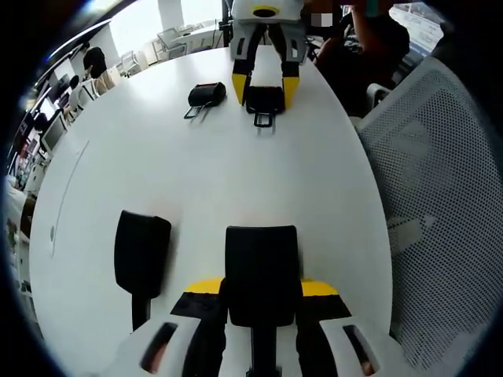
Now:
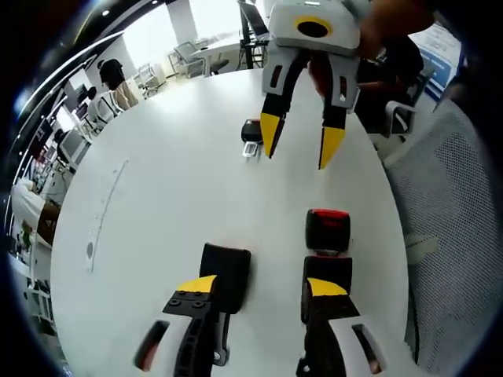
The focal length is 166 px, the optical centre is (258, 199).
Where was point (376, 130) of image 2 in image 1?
[355, 114]
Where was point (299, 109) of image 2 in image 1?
[260, 76]
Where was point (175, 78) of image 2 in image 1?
[158, 66]
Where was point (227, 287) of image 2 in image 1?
[137, 261]
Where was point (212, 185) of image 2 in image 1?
[150, 152]
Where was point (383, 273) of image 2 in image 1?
[356, 260]
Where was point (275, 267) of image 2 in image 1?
[199, 242]
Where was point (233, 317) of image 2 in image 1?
[154, 303]
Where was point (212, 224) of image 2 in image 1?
[142, 191]
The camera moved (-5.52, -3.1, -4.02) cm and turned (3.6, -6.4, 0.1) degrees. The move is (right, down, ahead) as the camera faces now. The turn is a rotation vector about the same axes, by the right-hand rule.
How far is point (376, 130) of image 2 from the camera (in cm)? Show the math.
Same point in image 1: (355, 114)
Lens distortion: too large to triangulate
Estimated depth ≈ 65.3 cm
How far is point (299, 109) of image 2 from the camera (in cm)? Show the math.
Same point in image 1: (260, 76)
Lens distortion: too large to triangulate
Estimated depth ≈ 31.3 cm
